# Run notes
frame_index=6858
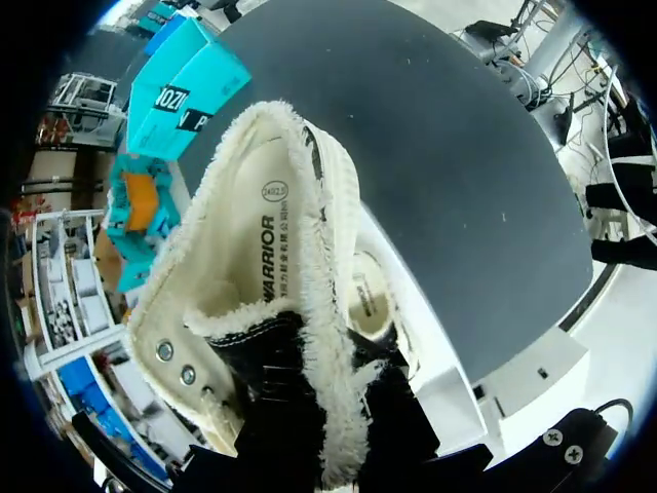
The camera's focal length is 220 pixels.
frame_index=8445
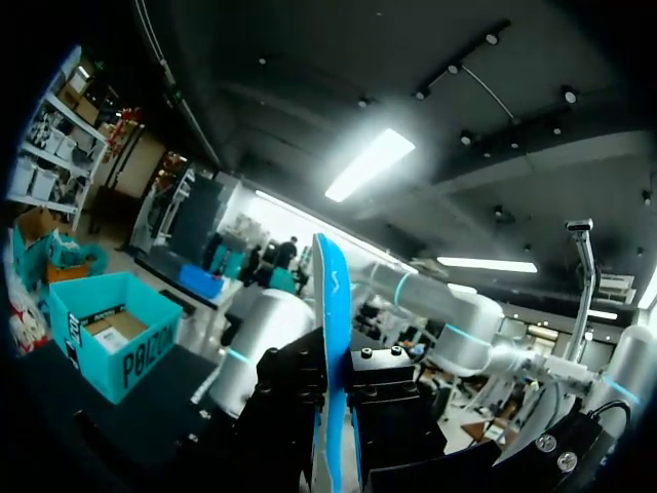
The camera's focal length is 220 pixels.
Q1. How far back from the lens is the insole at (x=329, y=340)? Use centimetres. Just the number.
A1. 8.6

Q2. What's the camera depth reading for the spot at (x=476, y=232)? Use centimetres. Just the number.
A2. 319.9

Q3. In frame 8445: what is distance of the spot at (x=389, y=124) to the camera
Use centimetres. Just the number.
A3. 221.8

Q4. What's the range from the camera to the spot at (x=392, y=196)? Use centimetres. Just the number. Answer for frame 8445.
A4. 339.9

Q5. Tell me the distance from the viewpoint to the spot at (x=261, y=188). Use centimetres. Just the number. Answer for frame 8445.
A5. 450.5

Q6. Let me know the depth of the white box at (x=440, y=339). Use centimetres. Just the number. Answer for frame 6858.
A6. 30.4

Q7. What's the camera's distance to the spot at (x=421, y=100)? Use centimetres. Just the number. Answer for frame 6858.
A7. 27.1

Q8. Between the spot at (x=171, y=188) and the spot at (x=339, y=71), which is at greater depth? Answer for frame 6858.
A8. spot at (x=171, y=188)

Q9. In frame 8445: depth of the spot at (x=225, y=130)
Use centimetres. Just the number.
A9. 342.6

